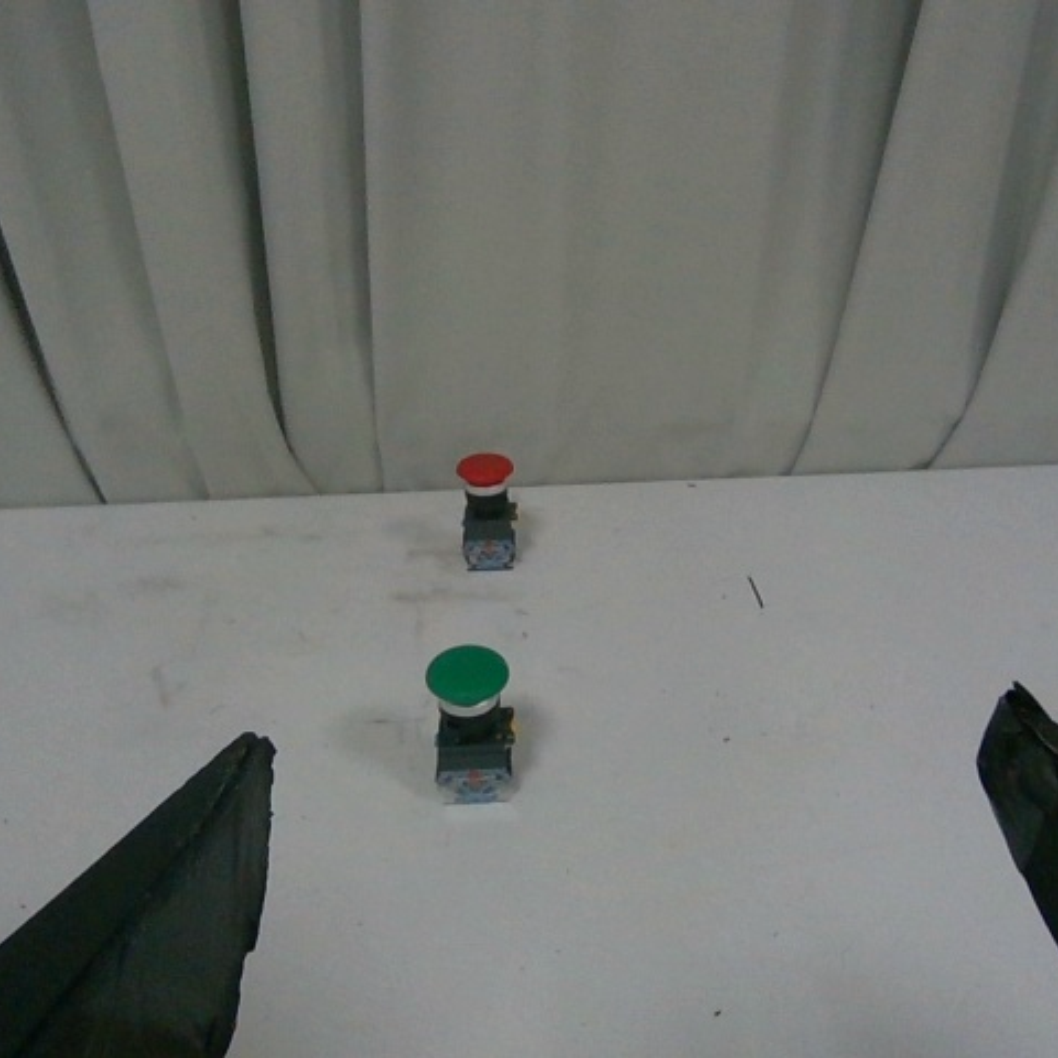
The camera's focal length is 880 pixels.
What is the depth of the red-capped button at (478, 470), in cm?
59.2
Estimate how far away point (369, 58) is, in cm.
51.3
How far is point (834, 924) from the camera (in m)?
0.372
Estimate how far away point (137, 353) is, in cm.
62.5
